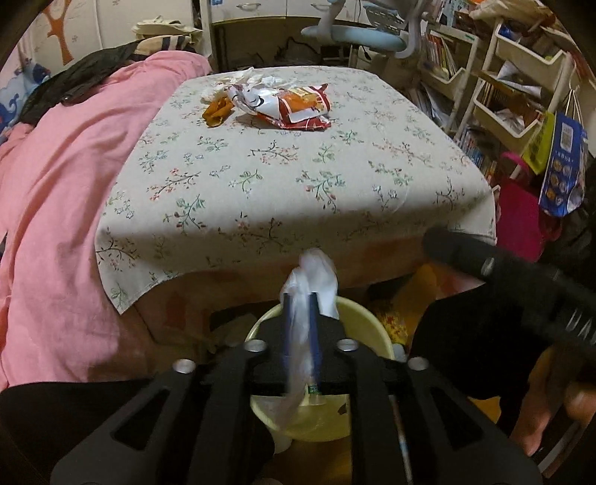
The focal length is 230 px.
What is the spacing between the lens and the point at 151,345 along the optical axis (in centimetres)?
23.3

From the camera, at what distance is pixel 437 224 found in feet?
0.816

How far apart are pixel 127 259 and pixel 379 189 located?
27.3 cm

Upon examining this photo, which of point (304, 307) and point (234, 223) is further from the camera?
point (234, 223)

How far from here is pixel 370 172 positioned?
221mm

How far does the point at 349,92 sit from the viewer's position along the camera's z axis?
0.370 meters

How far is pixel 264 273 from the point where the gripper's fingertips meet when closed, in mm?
210

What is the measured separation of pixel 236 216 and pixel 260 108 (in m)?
0.155

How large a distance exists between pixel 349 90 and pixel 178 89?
14.89 inches

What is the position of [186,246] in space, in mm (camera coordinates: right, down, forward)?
(-105, 3, 204)

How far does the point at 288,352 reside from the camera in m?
0.077

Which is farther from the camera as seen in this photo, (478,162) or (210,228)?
(478,162)

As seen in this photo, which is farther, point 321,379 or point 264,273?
point 264,273

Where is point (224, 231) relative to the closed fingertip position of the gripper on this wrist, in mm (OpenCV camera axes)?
(-64, -45, 67)

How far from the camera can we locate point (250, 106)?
9.72 inches

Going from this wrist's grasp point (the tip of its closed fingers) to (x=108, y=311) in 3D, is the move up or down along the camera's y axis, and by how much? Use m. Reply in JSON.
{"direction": "down", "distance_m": 0.033}

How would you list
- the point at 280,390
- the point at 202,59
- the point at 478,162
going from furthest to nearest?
the point at 478,162, the point at 202,59, the point at 280,390

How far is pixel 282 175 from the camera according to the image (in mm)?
214

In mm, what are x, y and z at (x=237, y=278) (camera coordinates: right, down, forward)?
(-89, 55, 338)

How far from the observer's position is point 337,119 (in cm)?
29.3

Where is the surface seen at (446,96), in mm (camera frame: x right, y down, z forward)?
(656, -638, 686)

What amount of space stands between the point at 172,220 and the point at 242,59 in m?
1.751

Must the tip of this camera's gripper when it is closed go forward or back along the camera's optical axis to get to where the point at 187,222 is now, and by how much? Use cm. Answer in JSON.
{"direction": "forward", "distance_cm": 5.8}

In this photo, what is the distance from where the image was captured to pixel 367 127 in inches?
11.07

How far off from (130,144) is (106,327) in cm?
26.1

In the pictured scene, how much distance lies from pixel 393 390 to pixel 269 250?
180 millimetres

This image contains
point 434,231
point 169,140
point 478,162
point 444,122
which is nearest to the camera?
point 434,231
